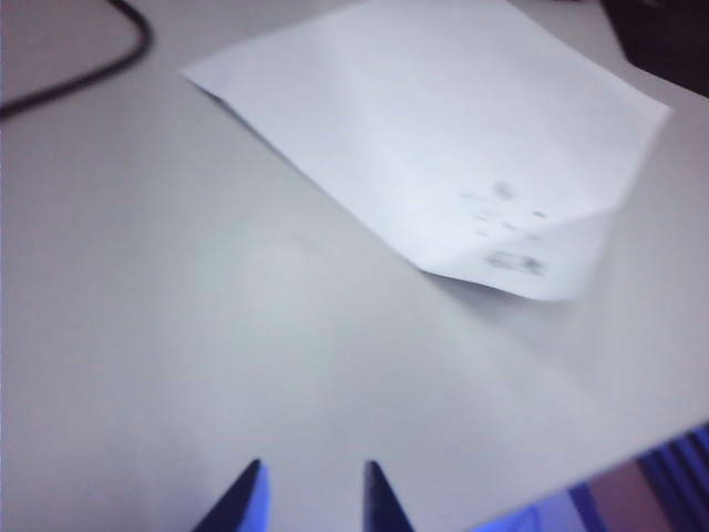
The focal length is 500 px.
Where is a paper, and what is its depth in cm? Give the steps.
Position in the image: (443, 145)
Edges: (294, 25), (606, 229)
Size in the image = √((606 - 294)² + (229 - 25)²) = 373 px
Real size ≈ 21.1 cm
Distance from the camera = focal length × real size / size in the image = 500 × 21.1 / 373 = 28.3 cm
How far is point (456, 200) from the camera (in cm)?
25.3
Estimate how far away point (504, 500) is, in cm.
17.3
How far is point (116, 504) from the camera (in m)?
0.13
